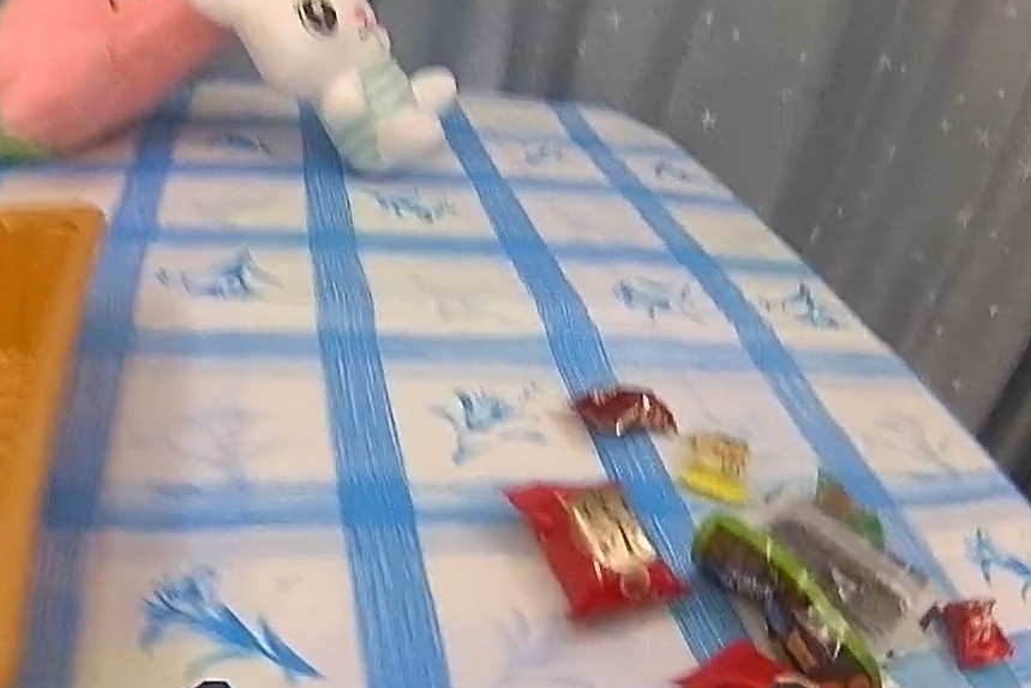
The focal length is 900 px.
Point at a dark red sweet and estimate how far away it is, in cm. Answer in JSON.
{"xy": [623, 408], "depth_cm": 40.1}
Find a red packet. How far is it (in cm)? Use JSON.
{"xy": [592, 546], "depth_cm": 30.9}
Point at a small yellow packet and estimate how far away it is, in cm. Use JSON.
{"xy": [718, 460], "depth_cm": 39.2}
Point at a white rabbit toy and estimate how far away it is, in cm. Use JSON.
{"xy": [337, 41], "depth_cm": 51.6}
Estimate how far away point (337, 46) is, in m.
0.516
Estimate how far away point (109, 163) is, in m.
0.544
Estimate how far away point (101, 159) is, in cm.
54.9
